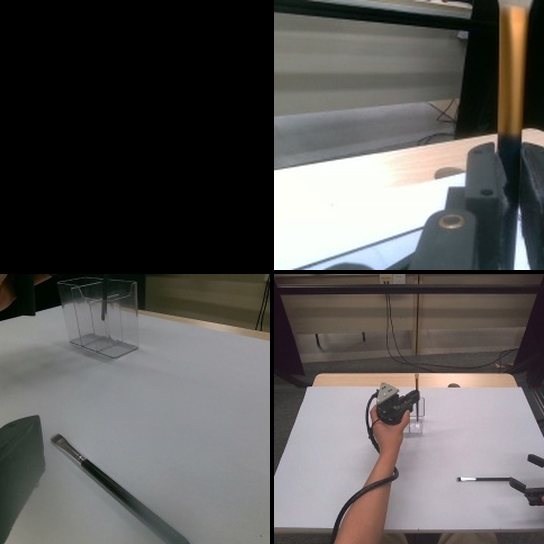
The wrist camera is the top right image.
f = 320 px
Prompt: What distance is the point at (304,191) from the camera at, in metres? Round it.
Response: about 0.3 meters

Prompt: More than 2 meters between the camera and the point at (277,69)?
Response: no

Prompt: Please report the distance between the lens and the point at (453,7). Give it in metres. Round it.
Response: about 1.5 meters

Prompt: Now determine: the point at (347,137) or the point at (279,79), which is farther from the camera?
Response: the point at (347,137)

